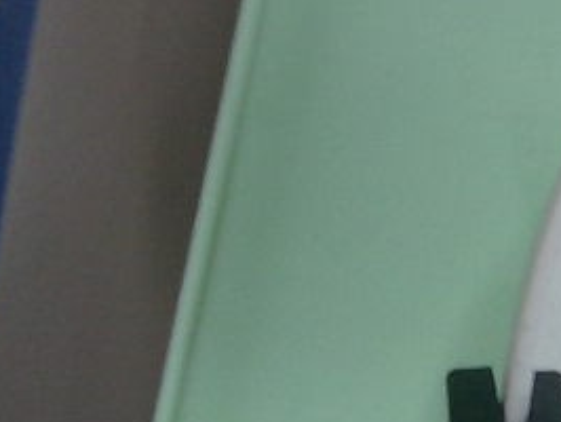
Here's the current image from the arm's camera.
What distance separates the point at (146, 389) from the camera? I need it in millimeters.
227

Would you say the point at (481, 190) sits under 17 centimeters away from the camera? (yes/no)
no

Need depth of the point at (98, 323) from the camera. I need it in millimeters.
221

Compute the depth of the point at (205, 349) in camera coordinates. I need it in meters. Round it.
0.23

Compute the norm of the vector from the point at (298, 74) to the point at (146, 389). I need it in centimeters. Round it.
8

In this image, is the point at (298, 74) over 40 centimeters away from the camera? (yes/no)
no

